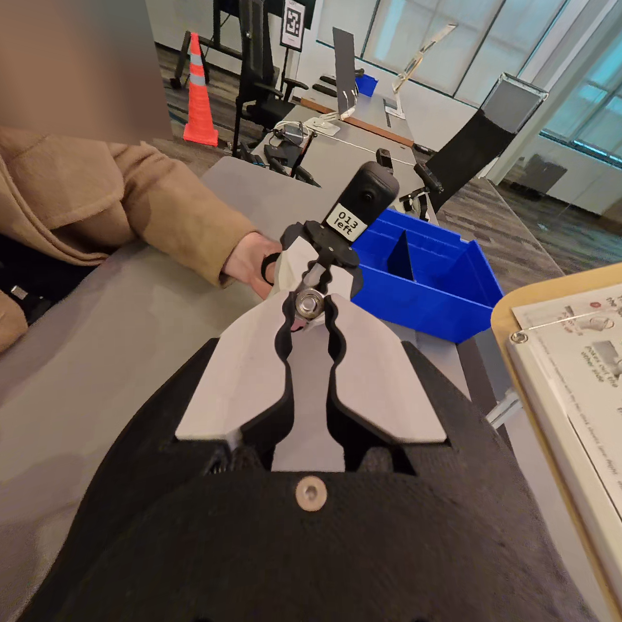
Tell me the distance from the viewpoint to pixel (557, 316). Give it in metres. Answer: Pixel (557, 316) sits about 0.235 metres away.
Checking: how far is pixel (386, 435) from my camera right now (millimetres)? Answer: Looks like 64 millimetres.
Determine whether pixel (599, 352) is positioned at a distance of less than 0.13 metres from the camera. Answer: nope
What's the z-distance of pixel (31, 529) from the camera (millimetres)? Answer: Maybe 198 millimetres.
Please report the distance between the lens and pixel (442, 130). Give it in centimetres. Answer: I'd estimate 428.5 centimetres.
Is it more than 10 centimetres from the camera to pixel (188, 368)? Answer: nope
